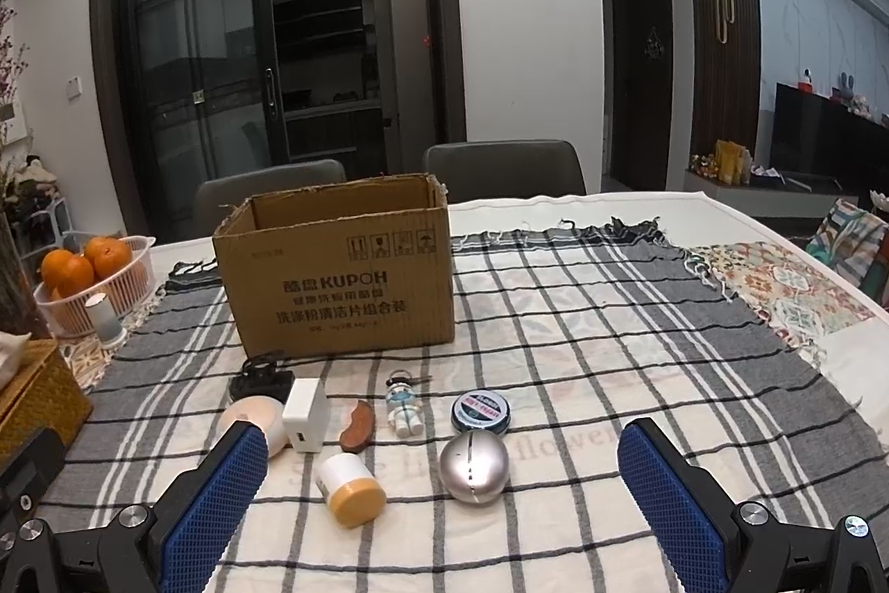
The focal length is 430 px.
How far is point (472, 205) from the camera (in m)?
0.86
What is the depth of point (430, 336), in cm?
45.1
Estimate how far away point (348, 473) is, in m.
0.27
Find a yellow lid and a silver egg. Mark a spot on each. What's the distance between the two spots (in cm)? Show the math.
Yellow lid: at (359, 500), depth ≈ 26.5 cm
Silver egg: at (475, 463), depth ≈ 28.9 cm
Gap across the image ≈ 8.2 cm
Depth gap = 28.9 − 26.5 = 2.4 cm
Distance = √(gap across the image² + depth gap²) = √(8.2² + 2.4²) = 8.5 cm
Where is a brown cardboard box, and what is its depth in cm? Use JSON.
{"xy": [348, 265], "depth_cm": 39.7}
